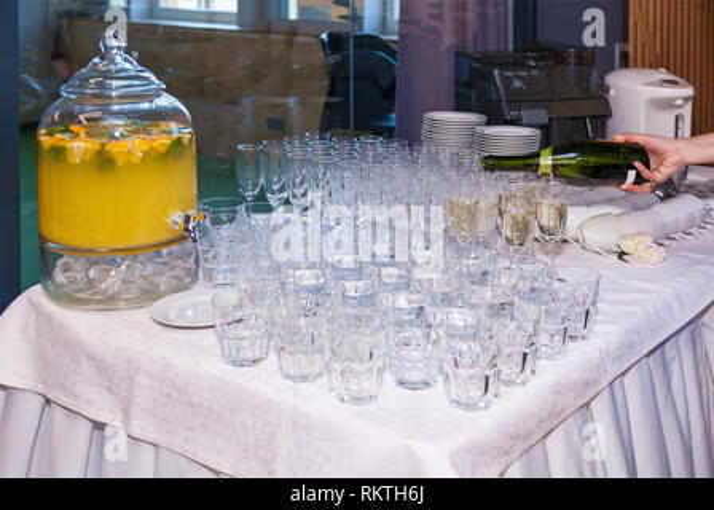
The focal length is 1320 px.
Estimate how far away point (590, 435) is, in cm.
192.8
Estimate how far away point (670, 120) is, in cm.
313.5
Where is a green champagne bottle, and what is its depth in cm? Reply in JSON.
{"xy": [579, 163], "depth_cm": 239.0}
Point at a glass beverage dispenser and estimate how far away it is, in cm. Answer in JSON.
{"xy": [117, 185], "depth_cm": 200.0}
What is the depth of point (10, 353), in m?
2.041
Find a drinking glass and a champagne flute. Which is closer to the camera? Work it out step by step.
Drinking glass: at (467, 360), depth: about 169.1 cm
Champagne flute: at (552, 214), depth: about 216.0 cm
Compare the depths: 169.1 < 216.0
Answer: drinking glass
